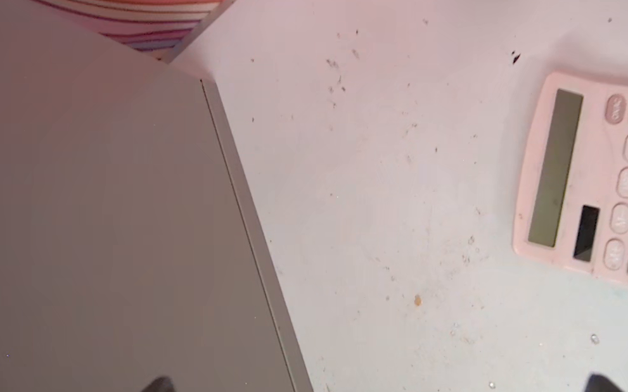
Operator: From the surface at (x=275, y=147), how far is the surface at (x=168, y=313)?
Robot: I'd say 188 millimeters.
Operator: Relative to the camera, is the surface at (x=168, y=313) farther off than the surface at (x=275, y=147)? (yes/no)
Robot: No.
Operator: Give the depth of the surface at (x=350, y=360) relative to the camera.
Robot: Its depth is about 373 millimeters.
